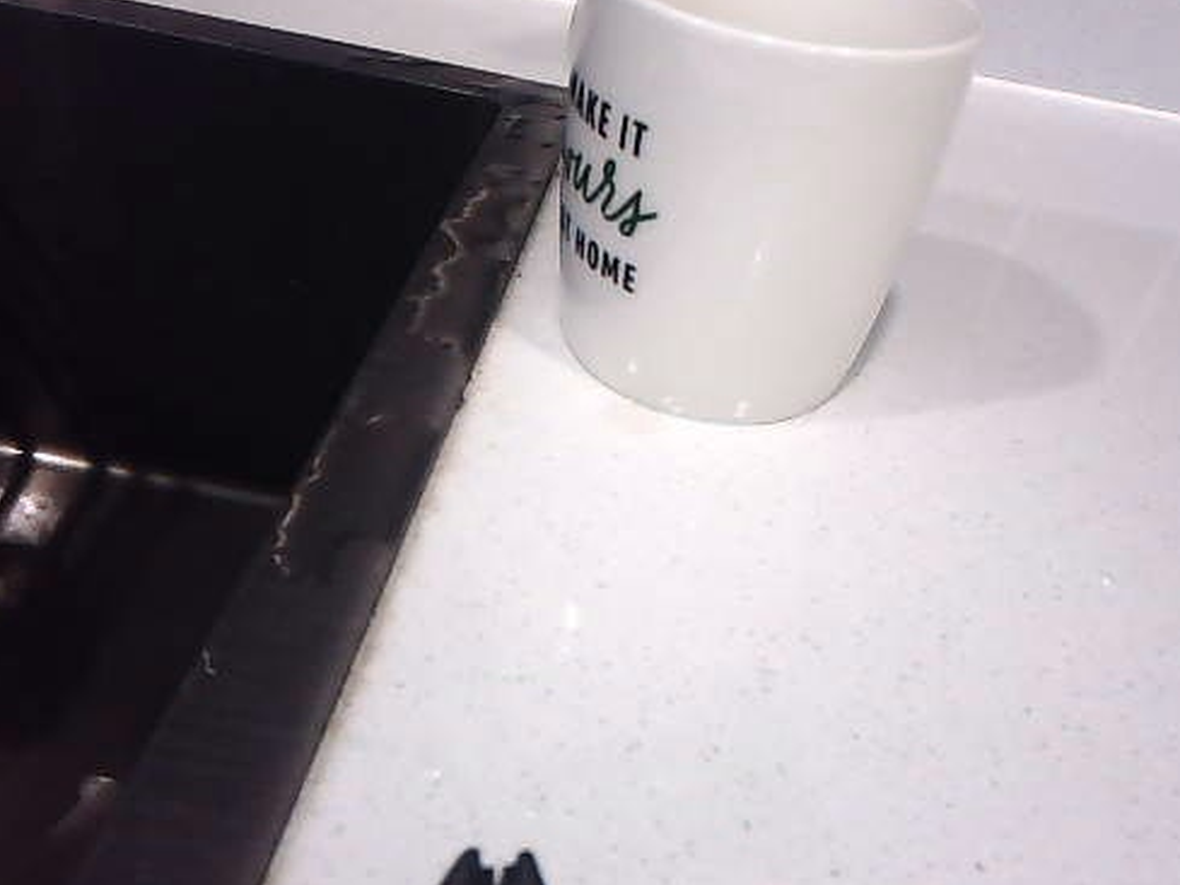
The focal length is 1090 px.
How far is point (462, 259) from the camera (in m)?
0.297
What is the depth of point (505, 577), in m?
0.215
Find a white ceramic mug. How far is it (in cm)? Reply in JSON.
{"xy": [773, 80], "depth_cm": 21.0}
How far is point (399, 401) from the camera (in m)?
0.242
